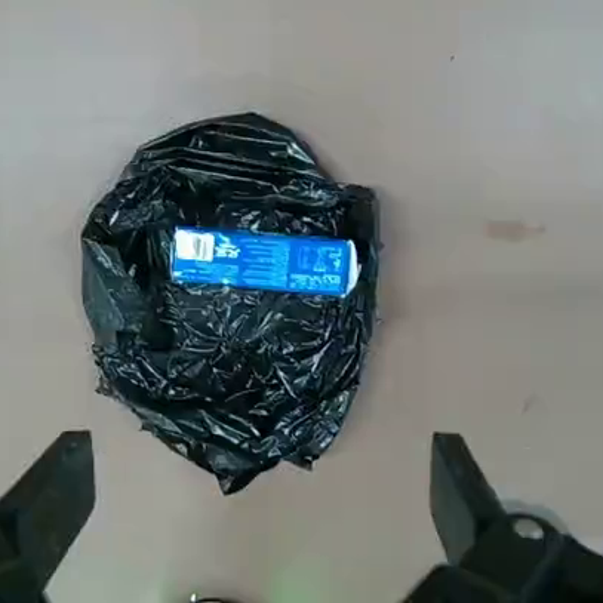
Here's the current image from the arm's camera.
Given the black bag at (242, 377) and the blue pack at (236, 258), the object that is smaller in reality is the blue pack.
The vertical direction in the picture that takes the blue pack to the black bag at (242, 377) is down.
